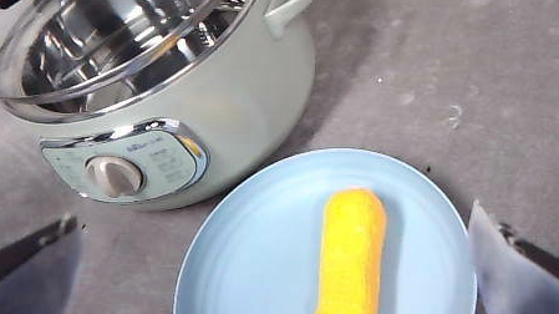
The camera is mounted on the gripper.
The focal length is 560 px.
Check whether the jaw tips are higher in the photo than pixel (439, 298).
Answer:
Yes.
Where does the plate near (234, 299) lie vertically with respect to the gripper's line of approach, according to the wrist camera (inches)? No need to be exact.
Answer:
You need 7 inches down.
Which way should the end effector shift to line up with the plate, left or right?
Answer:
The plate? left.
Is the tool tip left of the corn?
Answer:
yes
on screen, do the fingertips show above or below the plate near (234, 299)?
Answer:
In the photo, the fingertips are above the plate near (234, 299).
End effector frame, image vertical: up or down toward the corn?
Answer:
That's a move down.
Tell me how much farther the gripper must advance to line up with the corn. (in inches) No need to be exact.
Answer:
Around 6 inches forward.
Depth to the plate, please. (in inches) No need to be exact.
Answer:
15 inches from the camera.
